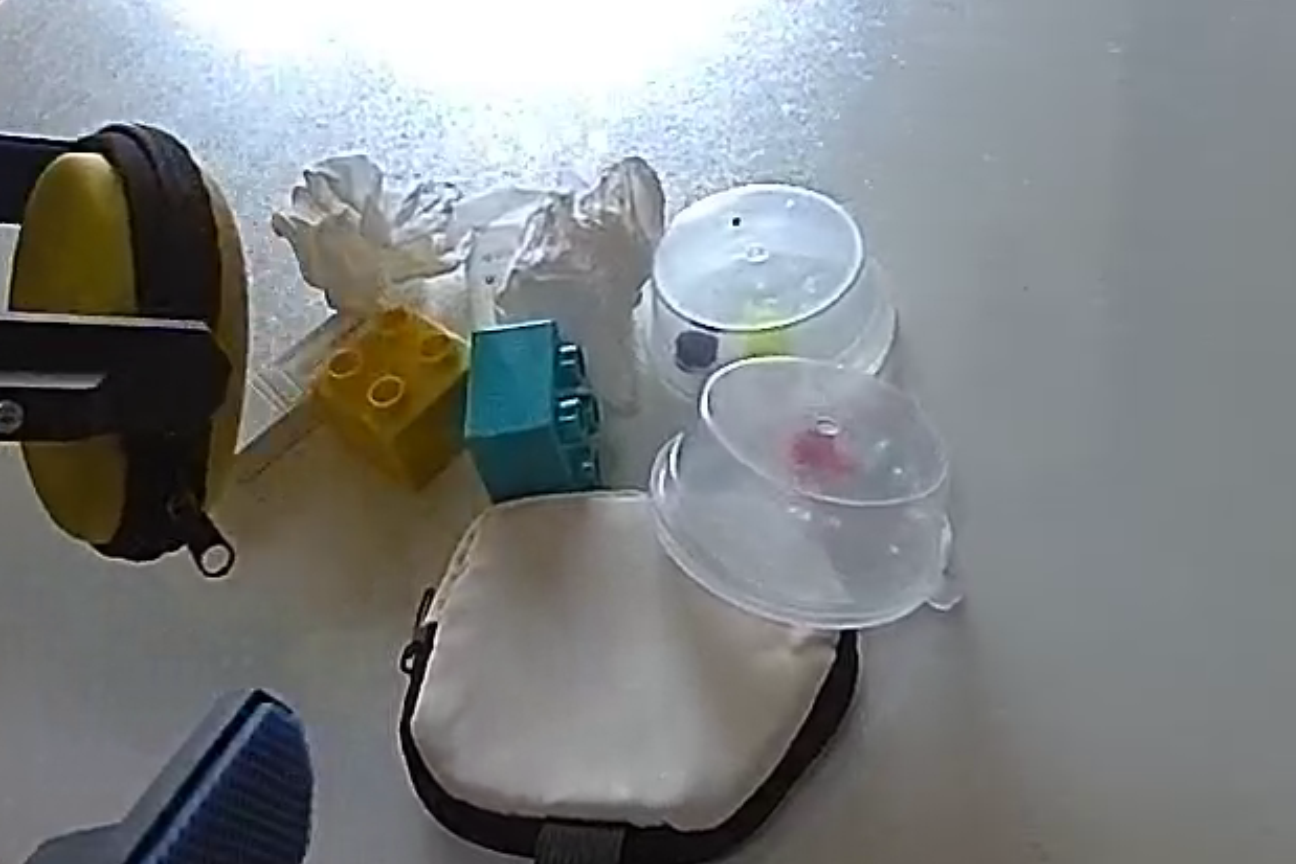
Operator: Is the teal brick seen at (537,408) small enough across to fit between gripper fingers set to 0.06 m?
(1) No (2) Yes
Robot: (2)
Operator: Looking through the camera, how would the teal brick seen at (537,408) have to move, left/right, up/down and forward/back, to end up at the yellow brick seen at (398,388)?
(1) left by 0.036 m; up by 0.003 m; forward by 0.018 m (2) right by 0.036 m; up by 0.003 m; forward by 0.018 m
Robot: (1)
